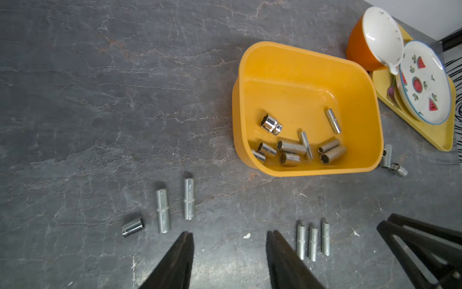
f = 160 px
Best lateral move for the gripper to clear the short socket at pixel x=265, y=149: left.
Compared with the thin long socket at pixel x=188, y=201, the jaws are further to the right in the image.
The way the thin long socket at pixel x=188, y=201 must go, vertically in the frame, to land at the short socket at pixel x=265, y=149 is up.
